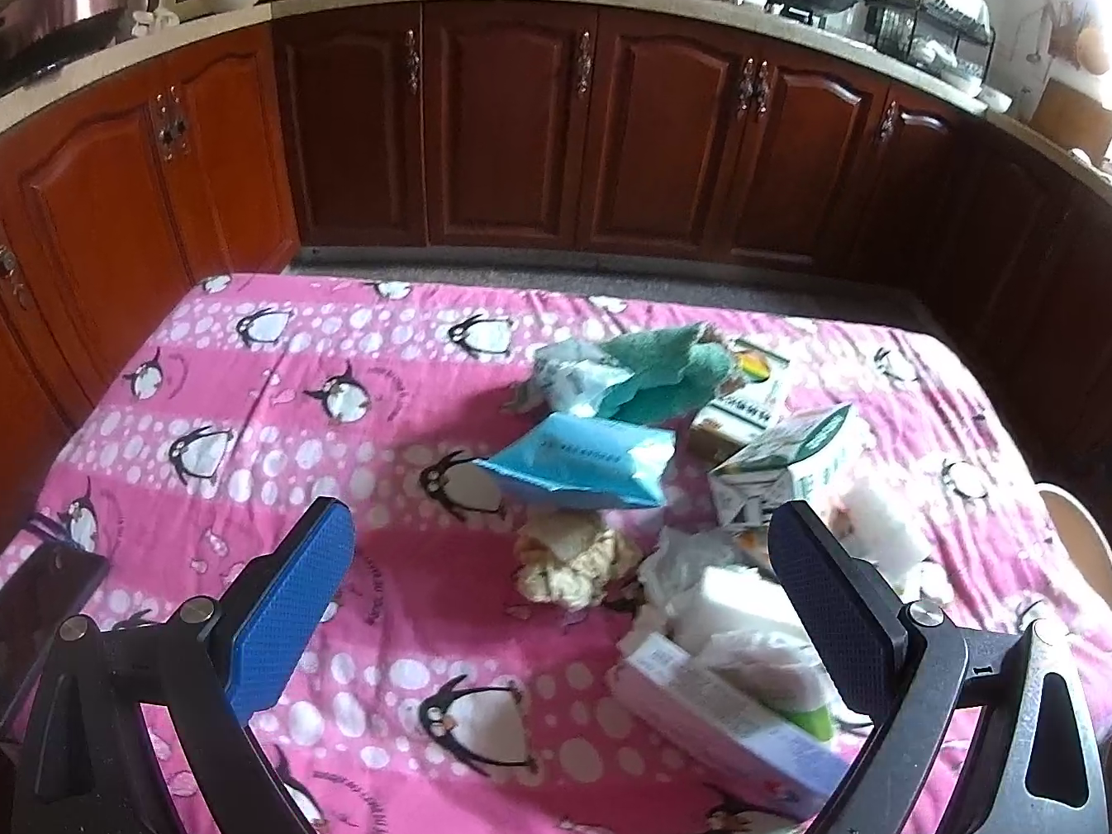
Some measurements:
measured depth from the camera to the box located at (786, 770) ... 129 mm.
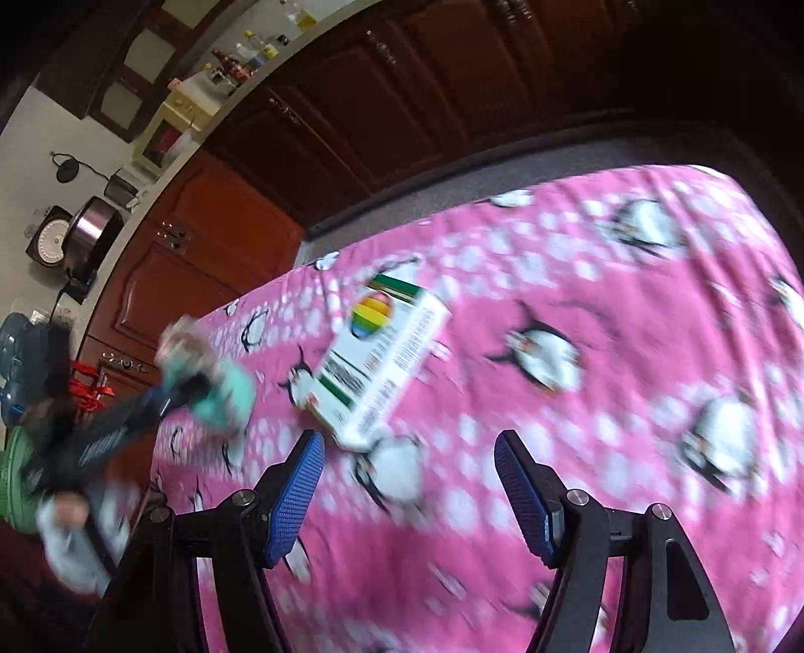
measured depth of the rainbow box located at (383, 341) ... 182 mm.
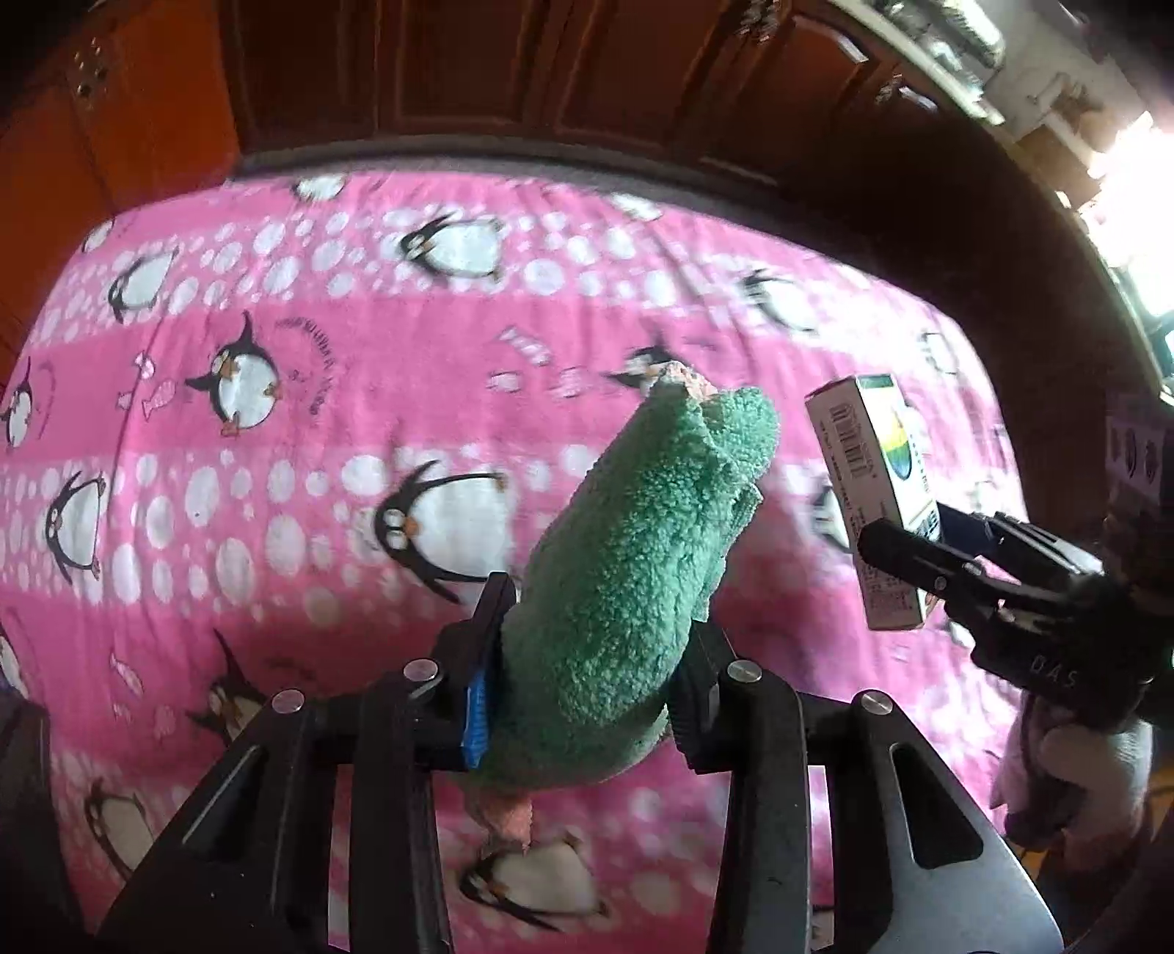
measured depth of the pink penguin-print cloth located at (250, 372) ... 152 mm.
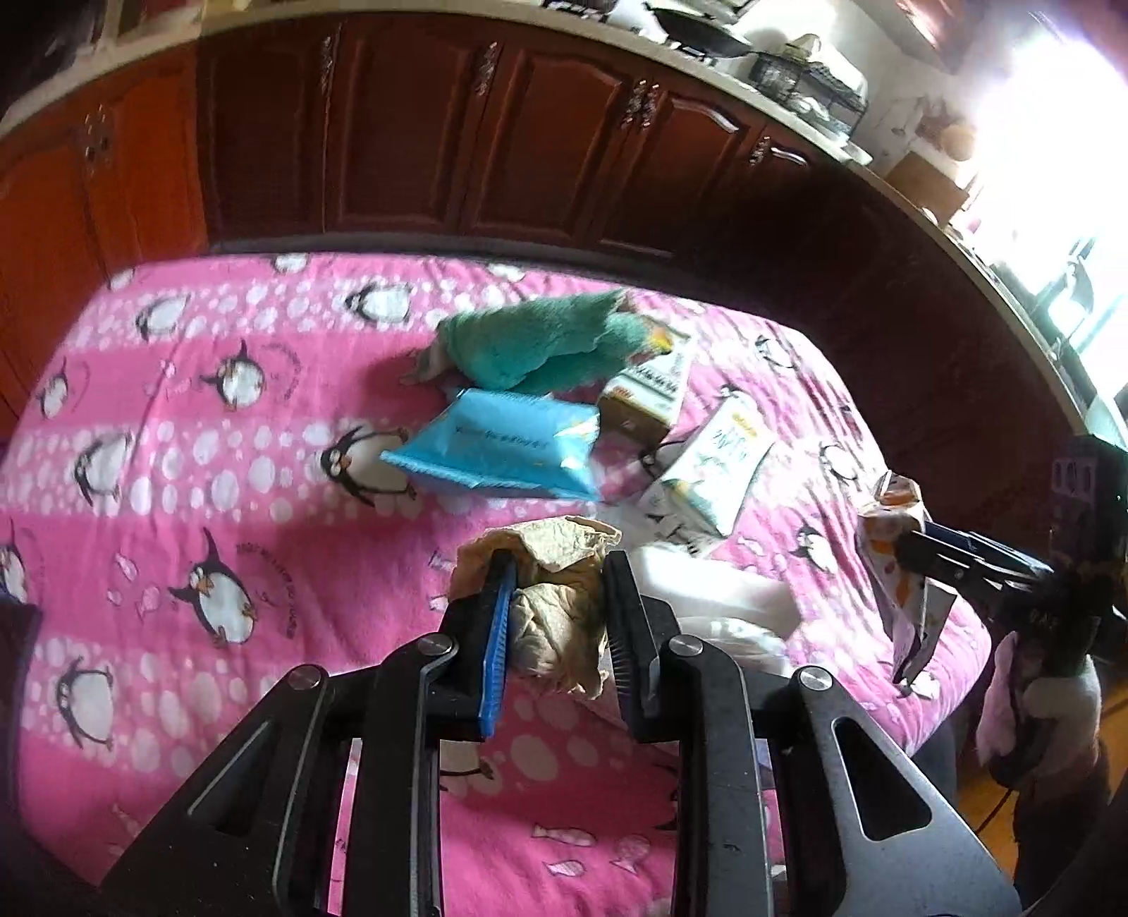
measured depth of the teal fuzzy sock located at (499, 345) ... 242 mm.
